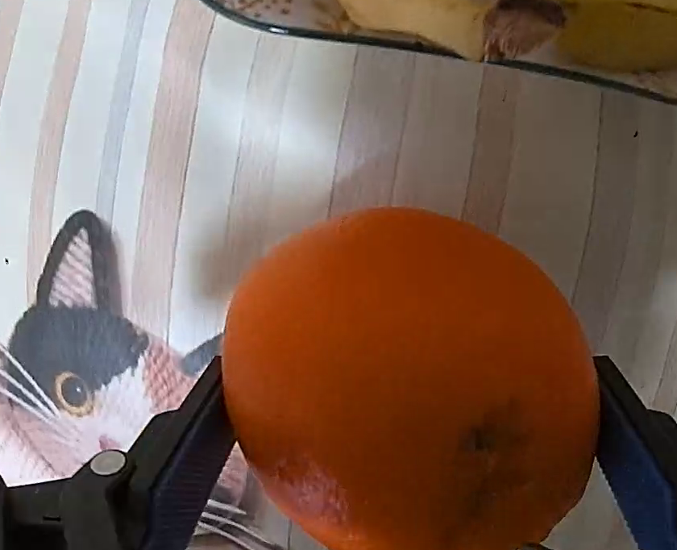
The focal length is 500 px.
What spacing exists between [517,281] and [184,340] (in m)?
0.103

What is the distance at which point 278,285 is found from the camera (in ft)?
0.299

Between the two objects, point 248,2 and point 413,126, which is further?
point 413,126

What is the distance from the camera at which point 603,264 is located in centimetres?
13.8

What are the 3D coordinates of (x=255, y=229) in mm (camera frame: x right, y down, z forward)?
(-24, -13, 141)

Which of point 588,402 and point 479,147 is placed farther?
point 479,147

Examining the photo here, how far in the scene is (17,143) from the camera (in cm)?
14.0

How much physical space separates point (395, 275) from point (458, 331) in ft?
0.047

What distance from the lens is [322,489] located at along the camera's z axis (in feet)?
0.256

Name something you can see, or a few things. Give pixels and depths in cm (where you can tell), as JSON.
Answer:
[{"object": "printed cat", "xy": [27, 389], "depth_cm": 15.4}, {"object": "glass plate", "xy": [243, 0]}]

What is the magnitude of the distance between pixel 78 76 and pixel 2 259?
6.8 centimetres

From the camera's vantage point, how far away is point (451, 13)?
2.96 inches

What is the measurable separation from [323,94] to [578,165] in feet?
0.257

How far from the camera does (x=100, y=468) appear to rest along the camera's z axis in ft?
0.250

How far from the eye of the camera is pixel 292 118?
0.135 m

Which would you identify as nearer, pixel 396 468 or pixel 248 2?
pixel 396 468

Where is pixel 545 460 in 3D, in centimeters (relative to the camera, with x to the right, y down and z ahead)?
(3.4, 3.3, 7.6)

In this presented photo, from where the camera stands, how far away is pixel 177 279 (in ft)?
0.474
